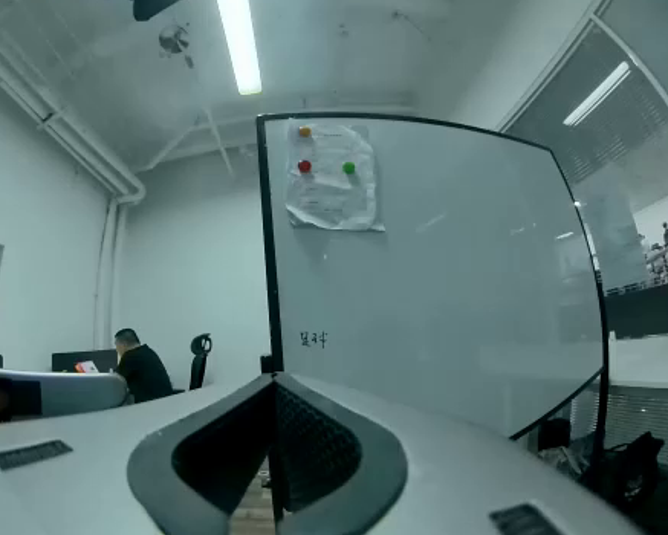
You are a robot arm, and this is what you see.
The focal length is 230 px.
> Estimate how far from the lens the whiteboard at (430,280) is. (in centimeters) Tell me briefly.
50 centimeters from the camera.
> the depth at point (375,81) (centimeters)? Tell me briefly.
Maybe 231 centimeters.
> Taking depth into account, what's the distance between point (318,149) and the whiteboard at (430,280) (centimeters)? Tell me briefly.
38 centimeters
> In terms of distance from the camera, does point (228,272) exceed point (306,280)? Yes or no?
yes
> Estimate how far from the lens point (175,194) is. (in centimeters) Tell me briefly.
231 centimeters.
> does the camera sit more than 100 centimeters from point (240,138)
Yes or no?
yes
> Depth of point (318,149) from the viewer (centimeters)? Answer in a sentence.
The camera is 51 centimeters from point (318,149).
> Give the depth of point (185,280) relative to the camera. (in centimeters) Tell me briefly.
About 208 centimeters.
